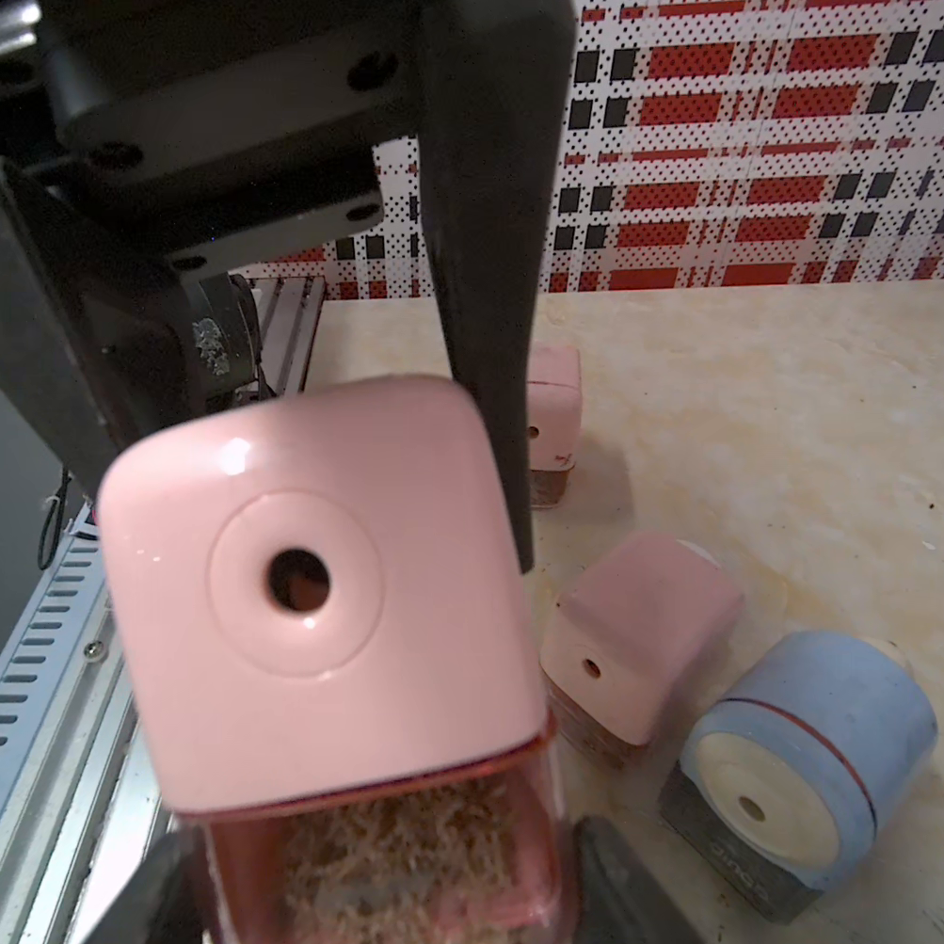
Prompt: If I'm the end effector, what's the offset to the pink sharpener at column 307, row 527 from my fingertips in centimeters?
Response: left 0.9 cm, up 5.3 cm, forward 0.5 cm

